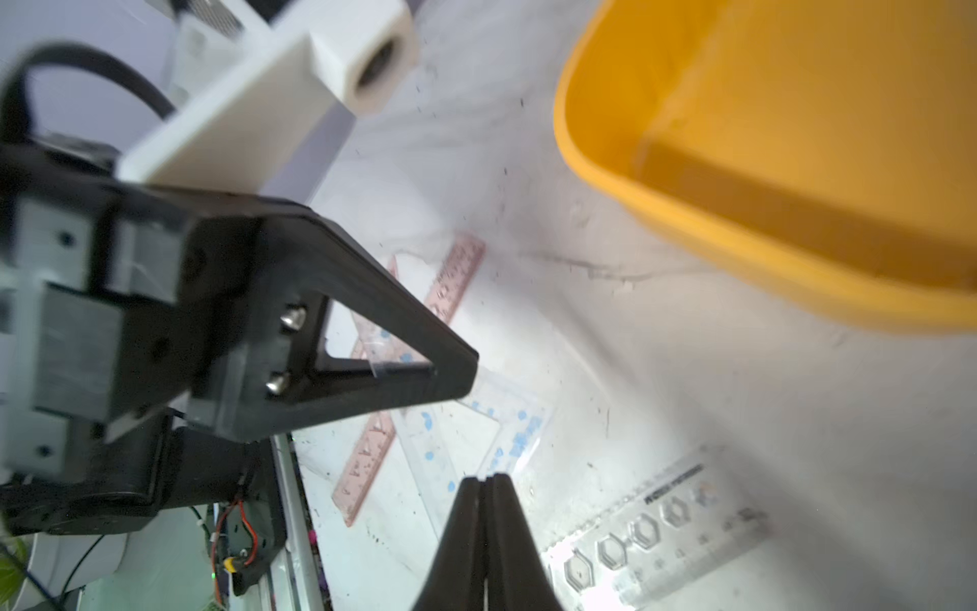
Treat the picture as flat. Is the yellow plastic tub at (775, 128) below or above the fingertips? The yellow plastic tub at (775, 128) appears above the fingertips in the picture.
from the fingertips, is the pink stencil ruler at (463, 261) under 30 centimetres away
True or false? true
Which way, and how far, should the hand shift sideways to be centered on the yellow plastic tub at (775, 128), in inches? Approximately 5.0 inches to the right.
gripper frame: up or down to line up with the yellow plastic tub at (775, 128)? For pointing at the yellow plastic tub at (775, 128), the required vertical shift in the tool frame is up.
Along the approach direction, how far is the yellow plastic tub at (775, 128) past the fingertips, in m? The yellow plastic tub at (775, 128) is 0.105 metres ahead.
